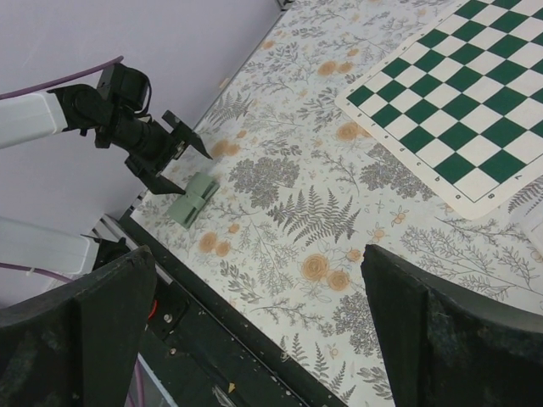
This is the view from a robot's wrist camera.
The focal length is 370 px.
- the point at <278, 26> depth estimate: 0.89 meters.
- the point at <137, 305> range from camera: 0.13 meters.
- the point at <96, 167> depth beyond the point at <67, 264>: 0.32 meters.
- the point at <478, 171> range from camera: 0.46 meters.
